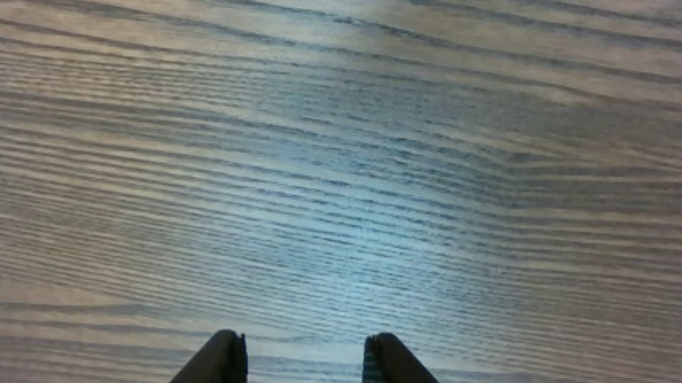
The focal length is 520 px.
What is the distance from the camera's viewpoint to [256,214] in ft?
0.62

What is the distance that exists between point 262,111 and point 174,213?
0.06 m

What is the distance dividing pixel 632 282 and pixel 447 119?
85mm

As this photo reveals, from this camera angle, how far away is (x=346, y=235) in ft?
0.62

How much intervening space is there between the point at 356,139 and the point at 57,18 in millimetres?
106

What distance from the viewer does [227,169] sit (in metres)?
0.18

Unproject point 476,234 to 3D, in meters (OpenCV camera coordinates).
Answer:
(0.045, 0.014, 0.181)

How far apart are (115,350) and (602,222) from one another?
20.7 centimetres

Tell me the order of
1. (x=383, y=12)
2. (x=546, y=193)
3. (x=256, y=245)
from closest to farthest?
(x=383, y=12) → (x=546, y=193) → (x=256, y=245)

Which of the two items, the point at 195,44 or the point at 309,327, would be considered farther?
the point at 309,327

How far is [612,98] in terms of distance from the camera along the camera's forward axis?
0.15 m

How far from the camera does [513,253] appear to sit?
18.2 centimetres

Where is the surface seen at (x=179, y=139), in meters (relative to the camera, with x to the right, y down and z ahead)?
(-0.056, -0.018, 0.178)

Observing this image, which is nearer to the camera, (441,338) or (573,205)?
(573,205)

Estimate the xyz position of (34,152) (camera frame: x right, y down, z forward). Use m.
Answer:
(-0.116, -0.015, 0.189)

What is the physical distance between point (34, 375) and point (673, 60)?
0.969 ft

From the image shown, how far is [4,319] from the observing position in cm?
23.7

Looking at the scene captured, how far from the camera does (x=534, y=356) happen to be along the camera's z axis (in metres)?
0.20

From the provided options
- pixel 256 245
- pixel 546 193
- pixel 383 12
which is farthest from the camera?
pixel 256 245

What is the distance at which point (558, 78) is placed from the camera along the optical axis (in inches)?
5.99

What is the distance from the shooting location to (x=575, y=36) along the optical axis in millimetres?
146

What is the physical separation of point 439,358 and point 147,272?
12.2cm
